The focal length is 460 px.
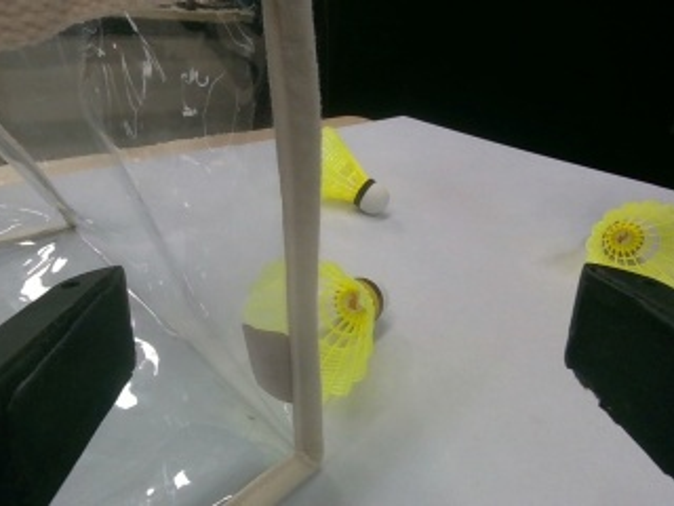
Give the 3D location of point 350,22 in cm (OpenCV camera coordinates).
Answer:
(3.9, -71.0, 140.9)

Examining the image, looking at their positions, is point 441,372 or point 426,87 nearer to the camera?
point 441,372

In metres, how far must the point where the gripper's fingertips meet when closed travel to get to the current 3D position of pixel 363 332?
0.11

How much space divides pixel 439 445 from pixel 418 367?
4.6 cm

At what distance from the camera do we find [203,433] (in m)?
0.17

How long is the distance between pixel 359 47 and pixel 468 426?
4.600ft

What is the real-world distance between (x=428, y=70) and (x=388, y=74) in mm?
153

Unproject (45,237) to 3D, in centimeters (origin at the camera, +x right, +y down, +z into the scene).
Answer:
(-19.7, -1.1, 29.3)

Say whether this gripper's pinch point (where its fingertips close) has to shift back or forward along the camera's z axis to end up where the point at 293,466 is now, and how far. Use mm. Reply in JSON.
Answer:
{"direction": "forward", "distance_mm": 53}

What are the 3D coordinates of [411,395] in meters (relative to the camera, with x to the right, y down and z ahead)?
(0.035, 0.067, 0.218)

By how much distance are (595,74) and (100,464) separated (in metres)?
1.05

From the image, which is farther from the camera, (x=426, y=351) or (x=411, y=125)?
(x=411, y=125)

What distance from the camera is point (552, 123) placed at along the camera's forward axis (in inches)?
39.58

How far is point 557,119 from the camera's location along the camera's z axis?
998 mm

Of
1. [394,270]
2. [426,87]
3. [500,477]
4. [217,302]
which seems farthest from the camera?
[426,87]

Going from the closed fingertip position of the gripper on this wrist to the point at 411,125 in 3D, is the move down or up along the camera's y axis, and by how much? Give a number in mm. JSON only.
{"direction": "up", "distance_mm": 196}

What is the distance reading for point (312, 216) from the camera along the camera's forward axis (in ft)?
0.43

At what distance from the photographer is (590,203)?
484 mm

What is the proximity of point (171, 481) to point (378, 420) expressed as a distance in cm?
8.9

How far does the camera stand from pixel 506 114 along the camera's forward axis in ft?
3.59

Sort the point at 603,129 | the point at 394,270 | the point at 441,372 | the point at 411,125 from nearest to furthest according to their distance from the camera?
the point at 441,372 < the point at 394,270 < the point at 411,125 < the point at 603,129

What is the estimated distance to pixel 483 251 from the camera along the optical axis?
0.36m

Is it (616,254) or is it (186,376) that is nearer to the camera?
(186,376)

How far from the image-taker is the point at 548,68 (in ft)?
3.26

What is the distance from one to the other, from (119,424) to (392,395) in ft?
0.39

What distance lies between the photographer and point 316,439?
171 millimetres

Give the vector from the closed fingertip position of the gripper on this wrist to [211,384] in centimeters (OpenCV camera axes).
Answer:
(-5.7, 5.1, 8.5)
